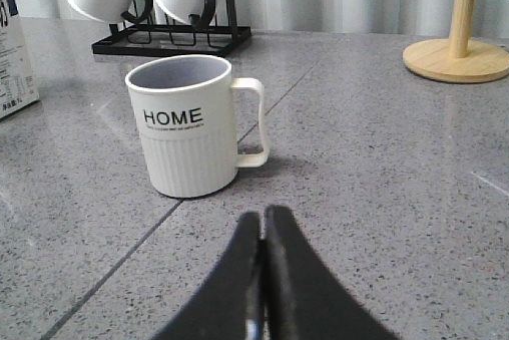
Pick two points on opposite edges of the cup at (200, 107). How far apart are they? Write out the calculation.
Physical span ~ 11.6 cm
Edges: (187, 55), (220, 187)
Apparent span = sqrt((220 - 187)**2 + (187 - 55)**2) = 136 px
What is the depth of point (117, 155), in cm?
47.1
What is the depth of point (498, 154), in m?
0.426
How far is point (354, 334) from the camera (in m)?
0.066
